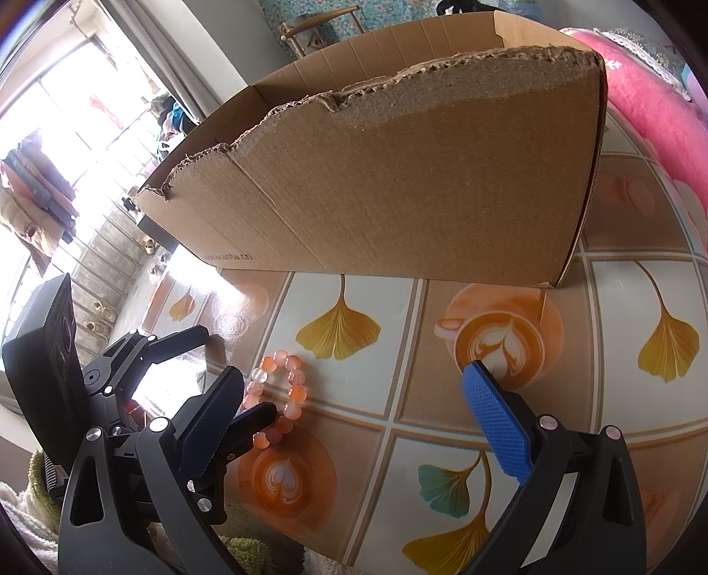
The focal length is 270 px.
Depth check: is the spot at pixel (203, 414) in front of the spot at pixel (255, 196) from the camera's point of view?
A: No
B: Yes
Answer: B
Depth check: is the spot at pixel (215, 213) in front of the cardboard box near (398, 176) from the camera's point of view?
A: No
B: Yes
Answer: A
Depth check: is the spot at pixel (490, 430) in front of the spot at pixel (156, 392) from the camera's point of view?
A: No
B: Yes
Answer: B
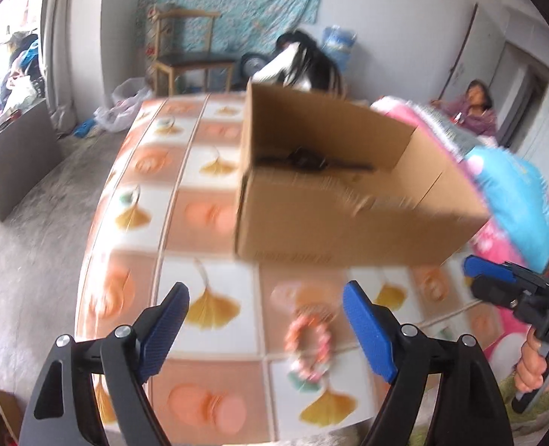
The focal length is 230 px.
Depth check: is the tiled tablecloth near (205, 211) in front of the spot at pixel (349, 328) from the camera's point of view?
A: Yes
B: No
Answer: B
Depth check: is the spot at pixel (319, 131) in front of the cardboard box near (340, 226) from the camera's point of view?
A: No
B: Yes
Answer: A
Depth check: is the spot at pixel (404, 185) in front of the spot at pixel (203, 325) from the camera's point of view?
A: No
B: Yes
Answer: A
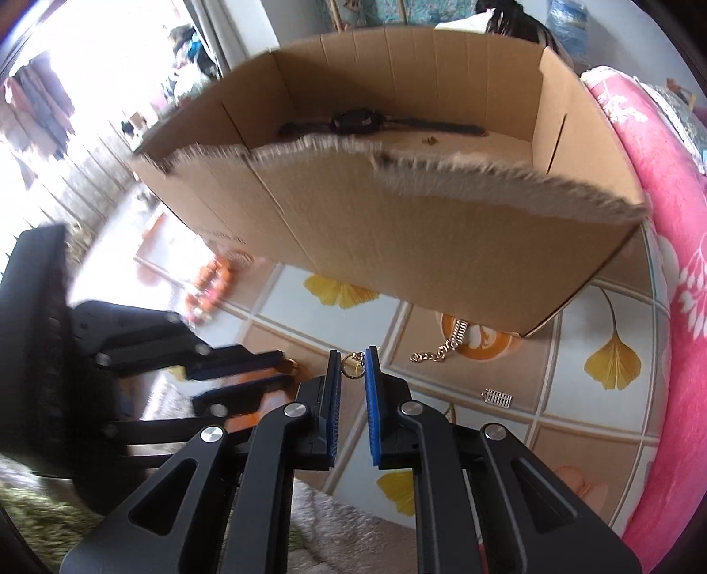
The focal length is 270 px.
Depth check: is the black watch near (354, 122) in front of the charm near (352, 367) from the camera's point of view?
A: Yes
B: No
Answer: B
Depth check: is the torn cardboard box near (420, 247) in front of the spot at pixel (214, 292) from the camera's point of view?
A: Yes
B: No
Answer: A
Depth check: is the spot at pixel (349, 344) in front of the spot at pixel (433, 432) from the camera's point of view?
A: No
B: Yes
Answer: A
